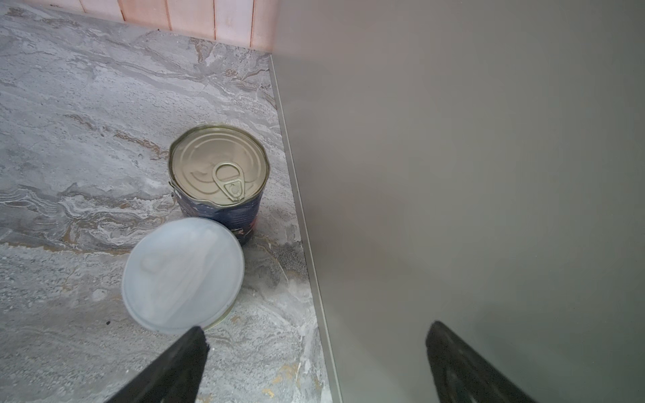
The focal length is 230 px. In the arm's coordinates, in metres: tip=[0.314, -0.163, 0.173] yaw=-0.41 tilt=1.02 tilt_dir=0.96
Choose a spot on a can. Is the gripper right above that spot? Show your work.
Can: pixel (218, 161)
Where the gripper would land: (264, 344)
Gap right in the image ≈ -0.062 m
Gap up in the image ≈ 0.117 m
Image right, in the arm's axes = (cos(yaw), sin(yaw)) = (cos(-0.41), sin(-0.41)) = (0.917, -0.399)
Image up, in the arm's axes = (-sin(yaw), cos(yaw)) = (0.399, 0.917)
Move = gap right · image right + gap up · image up = -0.062 · (0.917, -0.399) + 0.117 · (0.399, 0.917) = (-0.010, 0.132) m
New position = tip + move = (0.314, -0.163) + (-0.010, 0.132) = (0.304, -0.031) m
Distance to move = √((-0.010)² + 0.132²) = 0.132 m
Lined up (within 0.02 m)? 0.132 ≥ 0.02, so no
